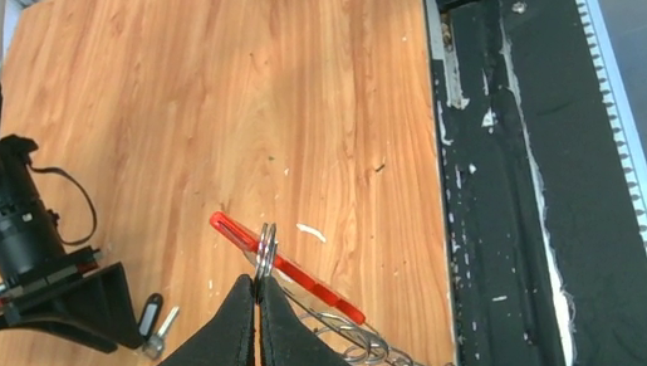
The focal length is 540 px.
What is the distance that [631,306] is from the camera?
0.344m

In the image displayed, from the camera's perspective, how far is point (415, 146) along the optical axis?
0.464 meters

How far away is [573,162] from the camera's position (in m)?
0.401

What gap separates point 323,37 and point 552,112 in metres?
0.245

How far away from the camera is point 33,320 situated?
0.386m

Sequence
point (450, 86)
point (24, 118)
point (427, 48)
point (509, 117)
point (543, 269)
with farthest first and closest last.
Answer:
point (24, 118) → point (427, 48) → point (450, 86) → point (509, 117) → point (543, 269)

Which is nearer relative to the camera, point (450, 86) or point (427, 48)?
point (450, 86)

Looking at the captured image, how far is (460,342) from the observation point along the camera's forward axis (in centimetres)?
37.8

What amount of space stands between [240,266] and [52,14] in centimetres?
66.3

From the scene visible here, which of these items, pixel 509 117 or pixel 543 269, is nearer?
pixel 543 269

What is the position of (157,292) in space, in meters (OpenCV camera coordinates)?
(-0.161, 0.106, 0.507)

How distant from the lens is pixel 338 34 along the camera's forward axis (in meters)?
0.565

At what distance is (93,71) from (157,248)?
347 mm

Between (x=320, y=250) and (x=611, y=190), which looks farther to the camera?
(x=320, y=250)

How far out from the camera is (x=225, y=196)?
1.732 ft

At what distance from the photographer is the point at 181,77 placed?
2.121 ft

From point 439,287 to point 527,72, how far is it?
18.6 centimetres

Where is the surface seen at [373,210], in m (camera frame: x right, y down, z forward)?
(0.040, 0.023, 0.452)

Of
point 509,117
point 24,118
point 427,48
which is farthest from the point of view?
point 24,118

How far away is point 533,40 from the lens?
0.463m

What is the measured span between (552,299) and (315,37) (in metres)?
0.348

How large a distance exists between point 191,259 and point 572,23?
1.244 ft

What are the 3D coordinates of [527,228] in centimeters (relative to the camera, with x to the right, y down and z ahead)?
(14.0, 3.2, 39.4)
